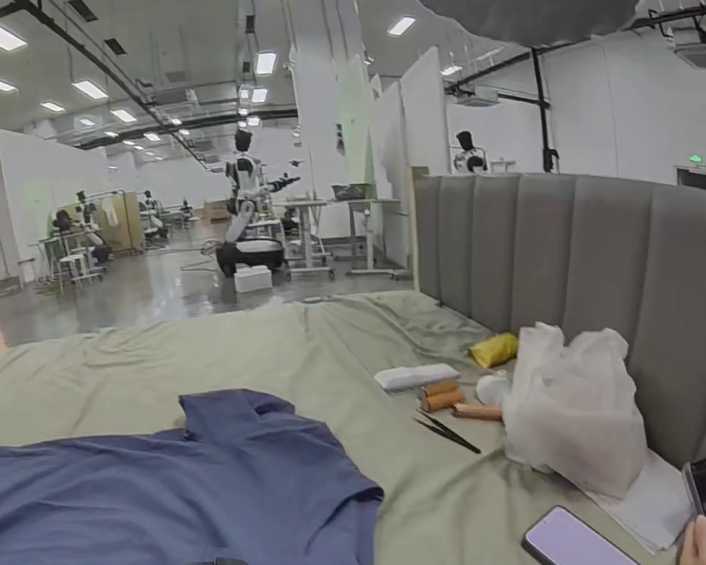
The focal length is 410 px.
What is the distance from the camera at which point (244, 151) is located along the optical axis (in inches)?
164.53

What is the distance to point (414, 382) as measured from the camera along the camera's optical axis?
683 mm

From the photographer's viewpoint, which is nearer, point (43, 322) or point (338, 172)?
point (43, 322)

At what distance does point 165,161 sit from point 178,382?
23.988ft

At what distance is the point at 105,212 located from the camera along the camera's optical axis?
6.336m

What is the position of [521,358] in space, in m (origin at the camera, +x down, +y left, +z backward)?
(0.090, -0.239, -0.551)

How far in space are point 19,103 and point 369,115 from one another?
649.9 centimetres

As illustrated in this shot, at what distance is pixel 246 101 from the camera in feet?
23.609

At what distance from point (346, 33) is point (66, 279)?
223.41 inches

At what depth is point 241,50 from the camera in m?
6.937

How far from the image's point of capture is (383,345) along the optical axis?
86.2cm

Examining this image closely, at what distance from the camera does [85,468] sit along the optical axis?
0.428 meters

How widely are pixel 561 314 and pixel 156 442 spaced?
0.708 meters

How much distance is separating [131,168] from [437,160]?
6.054 m

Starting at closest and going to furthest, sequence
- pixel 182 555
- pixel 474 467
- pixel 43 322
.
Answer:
pixel 182 555 < pixel 474 467 < pixel 43 322

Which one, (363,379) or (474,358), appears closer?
(363,379)

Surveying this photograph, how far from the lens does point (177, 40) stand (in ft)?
22.424

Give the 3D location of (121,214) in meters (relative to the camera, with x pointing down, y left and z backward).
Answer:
(-1.367, 3.910, -6.422)

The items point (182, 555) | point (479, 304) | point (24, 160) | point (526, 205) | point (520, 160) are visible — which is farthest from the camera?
point (520, 160)

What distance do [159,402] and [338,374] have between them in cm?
32.5

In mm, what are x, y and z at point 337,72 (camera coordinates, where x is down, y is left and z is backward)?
(-3178, 30, -5925)

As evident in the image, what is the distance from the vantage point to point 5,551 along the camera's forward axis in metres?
0.257

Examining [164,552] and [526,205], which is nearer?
[164,552]
